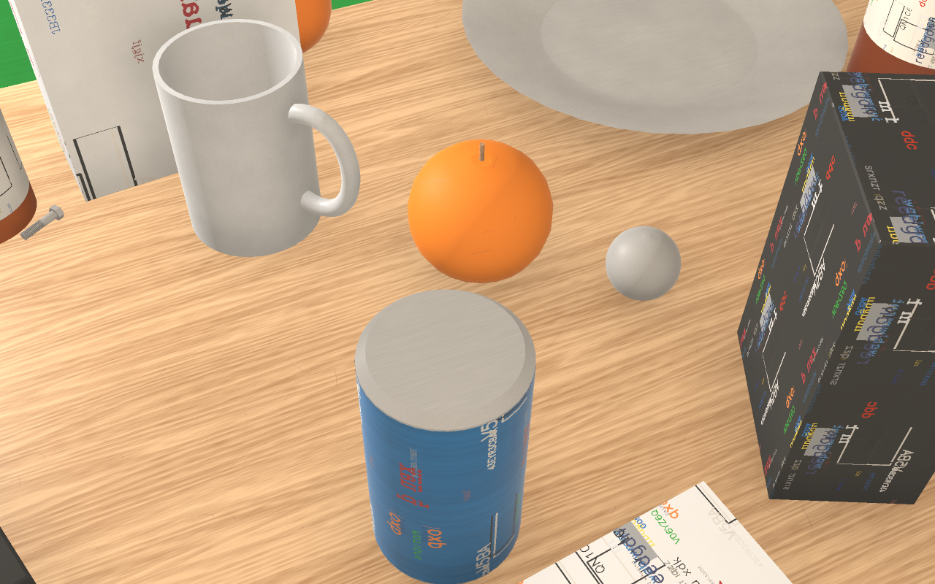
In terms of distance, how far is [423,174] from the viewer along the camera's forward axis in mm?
527

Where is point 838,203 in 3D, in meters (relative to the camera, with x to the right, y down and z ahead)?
(0.141, -0.034, 0.386)

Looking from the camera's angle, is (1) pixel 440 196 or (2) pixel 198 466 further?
(1) pixel 440 196

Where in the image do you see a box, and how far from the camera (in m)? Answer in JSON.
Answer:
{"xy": [849, 299], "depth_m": 0.371}

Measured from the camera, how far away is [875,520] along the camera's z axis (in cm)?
45.9

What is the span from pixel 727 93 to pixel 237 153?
1.090 feet

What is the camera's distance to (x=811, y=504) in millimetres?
465

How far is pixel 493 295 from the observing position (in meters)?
0.551

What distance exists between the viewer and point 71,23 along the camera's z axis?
522 millimetres

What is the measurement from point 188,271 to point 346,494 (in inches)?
6.79

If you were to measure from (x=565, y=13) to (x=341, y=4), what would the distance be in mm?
362

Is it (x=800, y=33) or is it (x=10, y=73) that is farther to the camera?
(x=10, y=73)

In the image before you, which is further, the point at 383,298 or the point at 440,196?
the point at 383,298

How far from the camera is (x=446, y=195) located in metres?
0.510

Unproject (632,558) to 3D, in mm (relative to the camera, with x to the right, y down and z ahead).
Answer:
(68, 110, 418)

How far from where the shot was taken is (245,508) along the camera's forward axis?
46.0 centimetres

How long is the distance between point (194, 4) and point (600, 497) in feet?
1.103

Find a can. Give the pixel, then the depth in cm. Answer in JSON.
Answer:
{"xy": [445, 431], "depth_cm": 34.8}

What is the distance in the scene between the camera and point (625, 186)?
0.613 m
